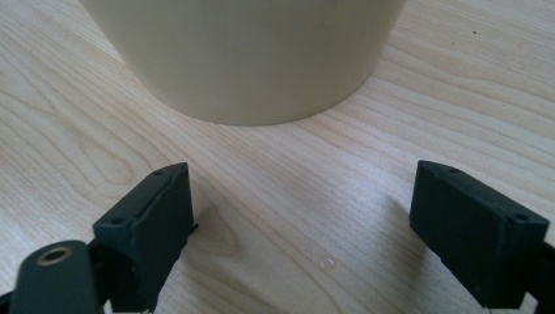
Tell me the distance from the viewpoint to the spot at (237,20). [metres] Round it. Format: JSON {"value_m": 0.08}
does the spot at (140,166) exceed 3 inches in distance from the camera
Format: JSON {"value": true}
